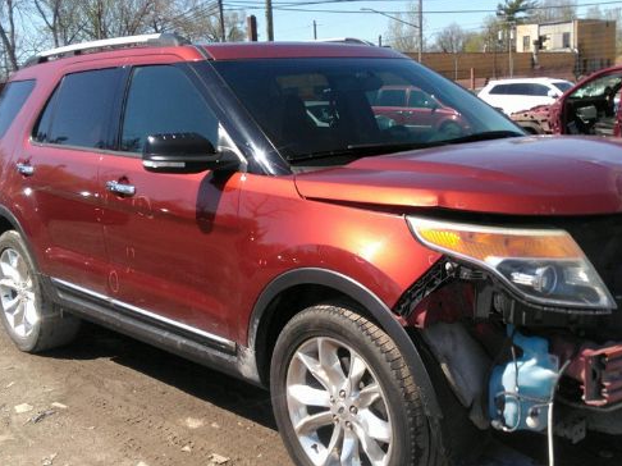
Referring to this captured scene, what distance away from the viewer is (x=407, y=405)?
9.54 feet

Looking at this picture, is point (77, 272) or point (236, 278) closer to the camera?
point (236, 278)

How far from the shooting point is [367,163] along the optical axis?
344cm

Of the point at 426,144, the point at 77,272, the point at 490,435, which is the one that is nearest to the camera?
the point at 490,435

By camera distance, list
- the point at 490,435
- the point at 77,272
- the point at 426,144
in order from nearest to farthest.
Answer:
the point at 490,435 < the point at 426,144 < the point at 77,272

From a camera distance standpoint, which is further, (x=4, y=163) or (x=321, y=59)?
(x=4, y=163)

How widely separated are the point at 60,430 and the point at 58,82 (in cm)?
223

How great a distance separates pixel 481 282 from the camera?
2.82 m

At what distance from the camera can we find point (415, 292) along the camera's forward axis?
2.86 metres

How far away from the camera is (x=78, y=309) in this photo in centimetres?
499

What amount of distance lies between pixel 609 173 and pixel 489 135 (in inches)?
48.9

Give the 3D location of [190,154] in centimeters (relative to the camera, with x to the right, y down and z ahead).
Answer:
(-53, -34, 359)

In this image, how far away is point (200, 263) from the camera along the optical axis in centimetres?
385

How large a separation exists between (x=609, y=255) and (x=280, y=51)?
2161 millimetres

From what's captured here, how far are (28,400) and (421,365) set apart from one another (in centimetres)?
300

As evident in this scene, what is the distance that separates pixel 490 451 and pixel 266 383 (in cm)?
112

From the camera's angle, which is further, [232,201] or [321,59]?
[321,59]

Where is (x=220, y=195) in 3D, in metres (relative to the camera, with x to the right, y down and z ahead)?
(-0.41, -0.17, 3.68)

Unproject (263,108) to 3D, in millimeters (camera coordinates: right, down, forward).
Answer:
(-222, -581, 3819)

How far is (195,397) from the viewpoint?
15.7ft

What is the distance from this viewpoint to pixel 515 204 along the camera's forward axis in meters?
2.75

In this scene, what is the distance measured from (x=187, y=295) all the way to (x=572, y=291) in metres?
1.99

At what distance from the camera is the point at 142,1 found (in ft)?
120
